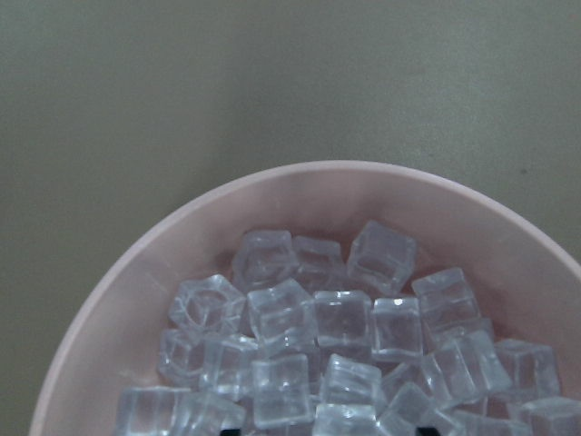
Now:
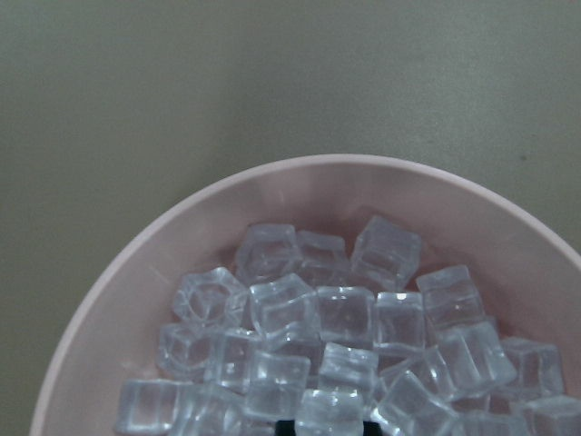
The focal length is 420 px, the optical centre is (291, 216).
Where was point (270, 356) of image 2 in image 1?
[269, 362]
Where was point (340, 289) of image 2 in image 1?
[338, 294]
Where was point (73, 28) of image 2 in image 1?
[69, 38]
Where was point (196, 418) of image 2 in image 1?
[192, 426]
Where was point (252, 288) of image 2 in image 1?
[250, 294]
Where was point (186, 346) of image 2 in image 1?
[186, 351]
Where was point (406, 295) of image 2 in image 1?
[402, 301]
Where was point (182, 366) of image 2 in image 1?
[183, 371]
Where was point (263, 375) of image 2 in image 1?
[262, 382]
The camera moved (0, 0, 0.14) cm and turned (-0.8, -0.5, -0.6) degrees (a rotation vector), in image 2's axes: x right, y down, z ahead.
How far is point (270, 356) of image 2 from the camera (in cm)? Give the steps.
Match in image 1: (269, 362)
Lens distortion: small
Without the rotation = (269, 362) rotated by (0.8, 0.5, 0.6) degrees = (271, 355)
Parallax in x = 271 - 270 = 1 px, too small to triangulate
Depth by eye ~ 17.1 cm
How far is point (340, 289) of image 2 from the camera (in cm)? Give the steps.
Match in image 1: (338, 294)
Lens distortion: small
Without the rotation = (338, 294) rotated by (0.8, 0.5, 0.6) degrees = (341, 289)
Parallax in x = 341 - 340 = 1 px, too small to triangulate
Depth by eye ~ 18.1 cm
